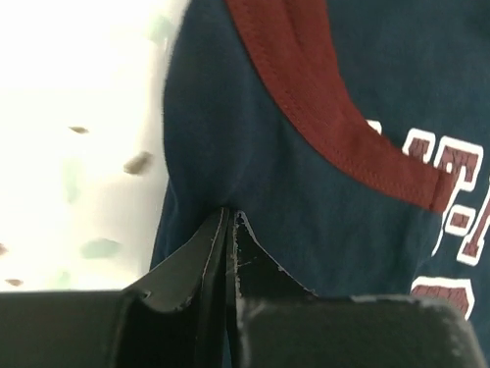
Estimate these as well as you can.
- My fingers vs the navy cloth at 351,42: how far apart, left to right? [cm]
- 4.9 centimetres right
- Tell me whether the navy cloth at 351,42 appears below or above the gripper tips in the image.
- above
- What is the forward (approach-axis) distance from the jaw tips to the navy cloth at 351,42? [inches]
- approximately 2.1 inches
